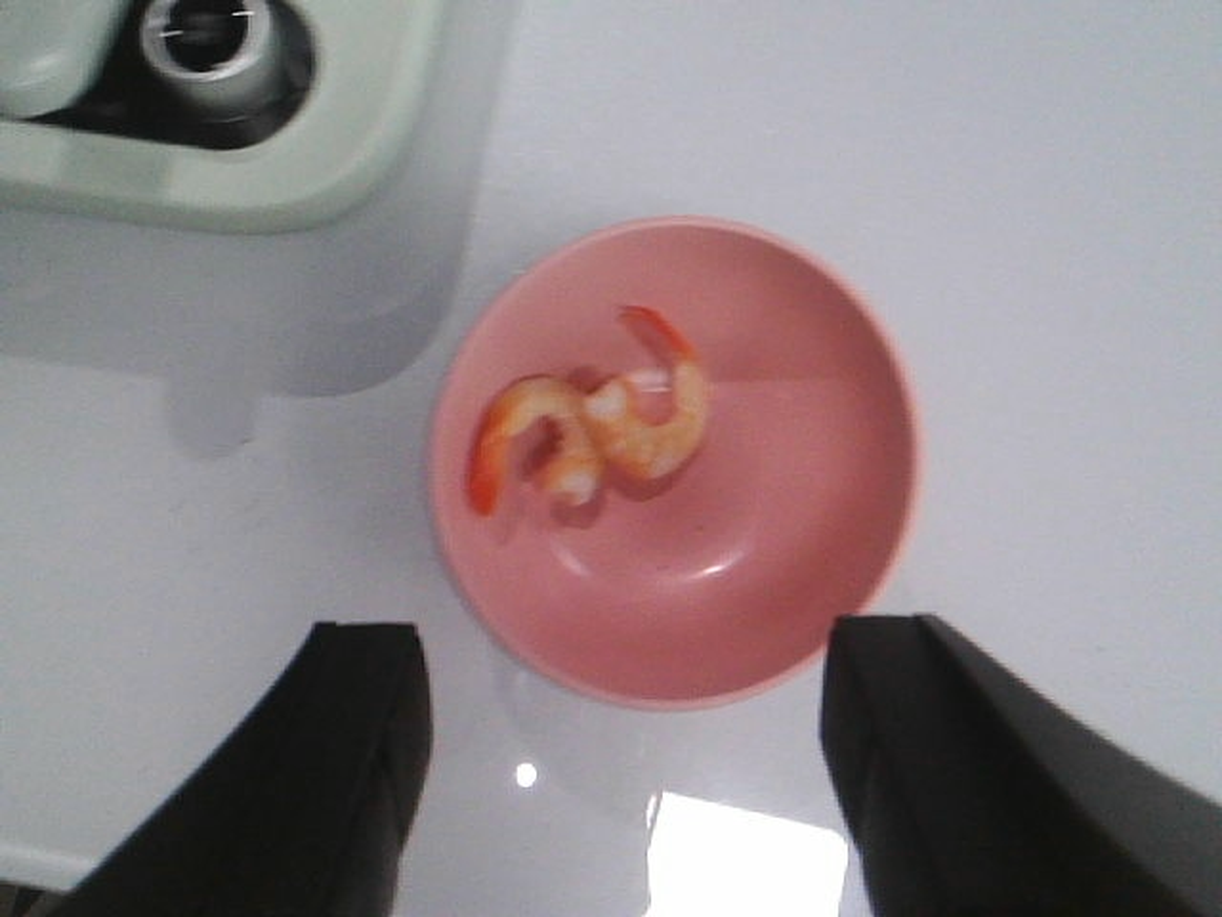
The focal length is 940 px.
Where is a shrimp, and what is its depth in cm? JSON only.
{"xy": [569, 476], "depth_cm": 29.7}
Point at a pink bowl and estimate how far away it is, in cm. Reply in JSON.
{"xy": [684, 593], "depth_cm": 30.1}
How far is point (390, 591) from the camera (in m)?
0.311
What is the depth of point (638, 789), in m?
0.302
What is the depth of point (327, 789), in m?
0.082
